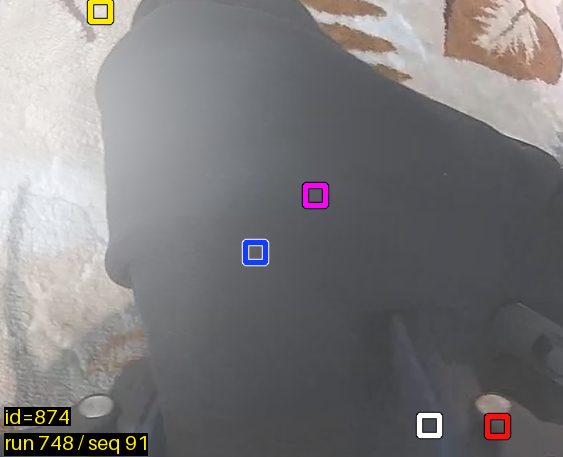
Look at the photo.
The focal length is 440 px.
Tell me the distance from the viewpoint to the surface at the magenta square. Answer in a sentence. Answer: The surface at the magenta square has a depth from the camera of 0.104 meters.
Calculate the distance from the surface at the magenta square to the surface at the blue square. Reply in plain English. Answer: Straight-line distance, the surface at the magenta square to the surface at the blue square: 0.020 meters.
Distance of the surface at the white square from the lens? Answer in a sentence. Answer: Relative to the camera, the surface at the white square sits at a depth of 0.080 meters.
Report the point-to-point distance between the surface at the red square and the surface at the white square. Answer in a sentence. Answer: The Euclidean distance from the surface at the red square to the surface at the white square measures 0.015 meters.
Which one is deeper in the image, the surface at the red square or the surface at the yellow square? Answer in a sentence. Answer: Comparing the surface at the yellow square with the surface at the red square, the object at greater depth is the surface at the yellow square.
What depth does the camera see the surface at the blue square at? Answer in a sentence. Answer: In camera coordinates, the surface at the blue square has a depth of 0.098 meters.
